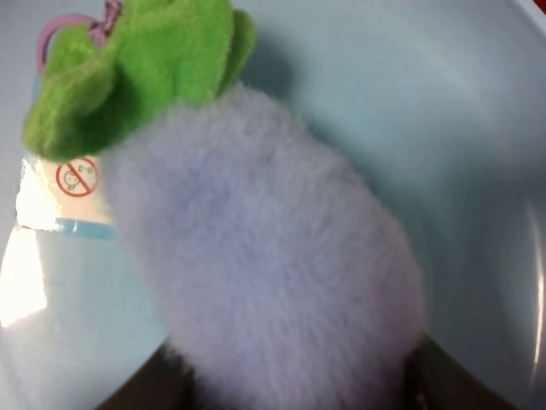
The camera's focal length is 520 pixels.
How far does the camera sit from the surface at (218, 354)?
I'd estimate 87 mm.
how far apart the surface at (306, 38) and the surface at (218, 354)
Straight line: 106 mm.
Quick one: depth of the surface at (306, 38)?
About 159 mm from the camera.
